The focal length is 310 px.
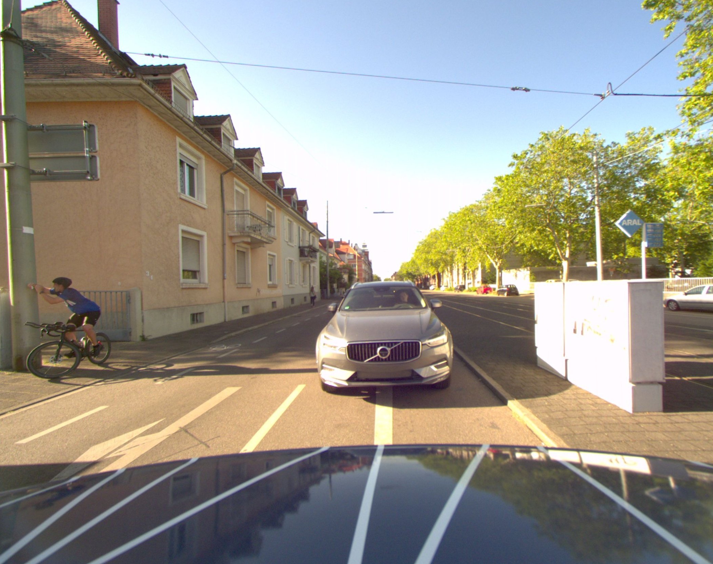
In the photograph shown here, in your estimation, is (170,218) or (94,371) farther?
(170,218)

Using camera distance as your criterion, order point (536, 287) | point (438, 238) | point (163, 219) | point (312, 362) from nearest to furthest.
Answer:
point (312, 362), point (163, 219), point (536, 287), point (438, 238)

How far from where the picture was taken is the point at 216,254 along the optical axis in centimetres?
1400

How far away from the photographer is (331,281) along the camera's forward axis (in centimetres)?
4004

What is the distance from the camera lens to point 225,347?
9566 millimetres

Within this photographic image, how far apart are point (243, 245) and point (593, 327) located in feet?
52.1

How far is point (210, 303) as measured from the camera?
532 inches

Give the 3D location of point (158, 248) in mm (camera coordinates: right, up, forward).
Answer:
(-6340, 1081, 10623)

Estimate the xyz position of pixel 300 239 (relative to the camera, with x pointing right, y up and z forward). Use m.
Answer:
(-4.66, 3.65, 27.48)

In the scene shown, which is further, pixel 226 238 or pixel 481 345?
pixel 226 238

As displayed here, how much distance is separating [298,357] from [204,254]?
777 cm

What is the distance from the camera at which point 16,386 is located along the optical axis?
19.6ft

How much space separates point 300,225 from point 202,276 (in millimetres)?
15413

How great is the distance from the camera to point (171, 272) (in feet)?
36.8

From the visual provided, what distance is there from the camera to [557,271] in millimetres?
41378

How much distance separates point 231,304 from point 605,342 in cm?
1464

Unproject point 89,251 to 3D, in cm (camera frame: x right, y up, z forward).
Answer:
(-785, 88, 993)

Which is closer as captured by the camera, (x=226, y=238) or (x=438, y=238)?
(x=226, y=238)

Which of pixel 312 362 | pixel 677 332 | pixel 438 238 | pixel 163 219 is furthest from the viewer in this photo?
pixel 438 238

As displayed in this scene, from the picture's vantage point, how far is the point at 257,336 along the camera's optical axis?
11561mm

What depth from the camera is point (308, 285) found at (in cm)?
3005

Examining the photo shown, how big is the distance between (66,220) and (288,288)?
1454 cm

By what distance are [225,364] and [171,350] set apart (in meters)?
2.79
